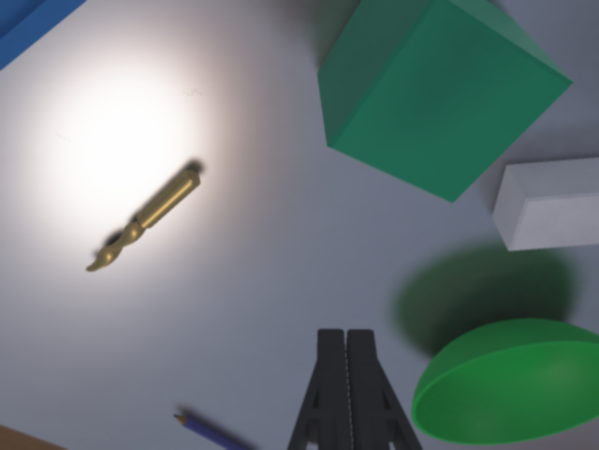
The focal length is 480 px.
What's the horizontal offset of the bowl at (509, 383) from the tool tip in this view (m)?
right 0.146 meters
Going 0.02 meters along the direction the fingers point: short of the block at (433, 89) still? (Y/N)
Y
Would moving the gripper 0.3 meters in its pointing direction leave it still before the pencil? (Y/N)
N
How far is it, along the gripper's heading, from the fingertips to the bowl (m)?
0.144 meters
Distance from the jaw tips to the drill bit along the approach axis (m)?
0.099 meters
